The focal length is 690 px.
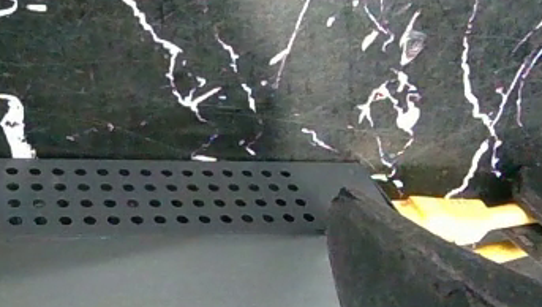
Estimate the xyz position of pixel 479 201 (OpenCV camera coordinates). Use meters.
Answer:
(0.056, 0.013, 0.203)

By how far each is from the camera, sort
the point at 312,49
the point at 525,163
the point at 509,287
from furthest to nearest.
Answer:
1. the point at 525,163
2. the point at 312,49
3. the point at 509,287

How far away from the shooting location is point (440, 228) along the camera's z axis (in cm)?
18.8

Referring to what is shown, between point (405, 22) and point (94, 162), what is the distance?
0.250 feet

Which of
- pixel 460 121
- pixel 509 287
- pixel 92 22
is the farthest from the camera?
pixel 460 121

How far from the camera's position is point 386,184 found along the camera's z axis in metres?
0.19

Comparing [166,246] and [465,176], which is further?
[465,176]

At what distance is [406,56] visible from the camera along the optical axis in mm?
165

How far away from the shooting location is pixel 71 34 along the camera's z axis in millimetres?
131

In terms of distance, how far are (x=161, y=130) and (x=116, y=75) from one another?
1.9 cm

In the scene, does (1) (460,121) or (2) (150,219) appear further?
(1) (460,121)

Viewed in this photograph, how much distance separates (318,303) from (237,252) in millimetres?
30

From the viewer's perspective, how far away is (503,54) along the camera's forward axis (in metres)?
0.17

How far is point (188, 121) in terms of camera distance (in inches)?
6.09

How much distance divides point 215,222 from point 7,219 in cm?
4.4

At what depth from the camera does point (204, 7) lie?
0.451ft

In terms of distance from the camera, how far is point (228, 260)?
15.0 centimetres

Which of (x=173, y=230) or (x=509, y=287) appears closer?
(x=509, y=287)

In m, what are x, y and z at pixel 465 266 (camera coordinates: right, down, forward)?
(0.027, 0.016, 0.103)

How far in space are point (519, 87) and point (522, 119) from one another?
0.01m

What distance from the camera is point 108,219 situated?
139mm

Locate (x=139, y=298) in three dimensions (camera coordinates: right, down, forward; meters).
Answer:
(-0.029, 0.032, 0.149)

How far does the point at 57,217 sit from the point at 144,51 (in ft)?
0.13
